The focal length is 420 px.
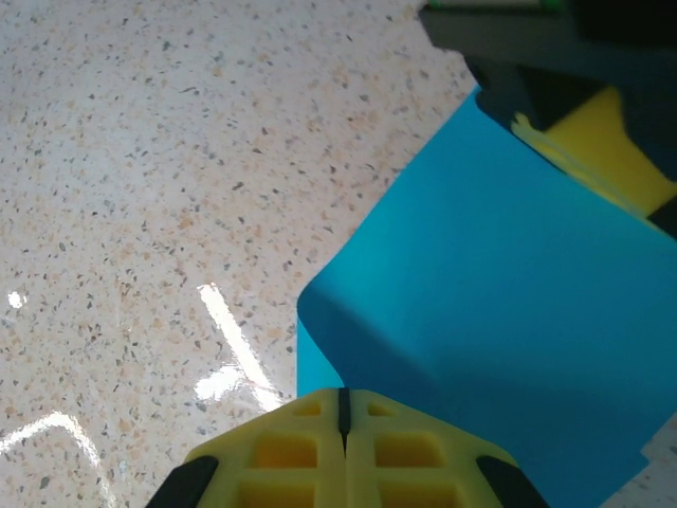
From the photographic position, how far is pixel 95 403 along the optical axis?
0.501ft

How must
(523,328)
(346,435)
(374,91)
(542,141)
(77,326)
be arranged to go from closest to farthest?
(346,435)
(542,141)
(523,328)
(374,91)
(77,326)

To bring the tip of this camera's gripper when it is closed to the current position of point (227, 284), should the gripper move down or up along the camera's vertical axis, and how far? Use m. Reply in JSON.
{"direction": "up", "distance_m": 0.026}

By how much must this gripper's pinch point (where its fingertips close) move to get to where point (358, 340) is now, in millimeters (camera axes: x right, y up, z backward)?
(4, 9, -35)

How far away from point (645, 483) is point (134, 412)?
0.16m

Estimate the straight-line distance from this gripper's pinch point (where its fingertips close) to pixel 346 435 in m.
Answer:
0.03

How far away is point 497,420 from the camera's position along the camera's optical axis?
114 mm

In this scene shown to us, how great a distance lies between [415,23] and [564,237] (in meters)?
0.09

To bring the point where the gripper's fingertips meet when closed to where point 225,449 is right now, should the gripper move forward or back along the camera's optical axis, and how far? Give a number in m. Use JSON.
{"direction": "back", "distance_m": 0.029}

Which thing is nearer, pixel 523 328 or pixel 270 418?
pixel 270 418

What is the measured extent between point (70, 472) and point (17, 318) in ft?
0.22

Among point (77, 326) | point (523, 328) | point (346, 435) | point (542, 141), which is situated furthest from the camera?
point (77, 326)

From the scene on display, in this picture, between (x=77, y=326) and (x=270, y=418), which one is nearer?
(x=270, y=418)

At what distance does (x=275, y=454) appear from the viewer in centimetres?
7.0

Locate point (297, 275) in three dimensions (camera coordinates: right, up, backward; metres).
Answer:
(-0.014, -0.006, -0.137)

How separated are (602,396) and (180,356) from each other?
0.428ft

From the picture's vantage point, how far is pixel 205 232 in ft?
0.49

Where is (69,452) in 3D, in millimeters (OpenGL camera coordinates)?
(-101, -72, -153)

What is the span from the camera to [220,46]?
6.34 inches

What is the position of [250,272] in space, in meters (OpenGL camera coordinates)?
(-0.031, -0.005, -0.142)

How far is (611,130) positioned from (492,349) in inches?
2.47

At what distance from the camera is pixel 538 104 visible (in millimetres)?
79

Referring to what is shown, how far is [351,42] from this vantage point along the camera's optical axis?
14.5 cm

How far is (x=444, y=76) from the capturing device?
0.13 metres

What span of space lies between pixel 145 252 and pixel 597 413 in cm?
15.5

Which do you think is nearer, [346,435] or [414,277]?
[346,435]

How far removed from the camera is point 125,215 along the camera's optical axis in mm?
162
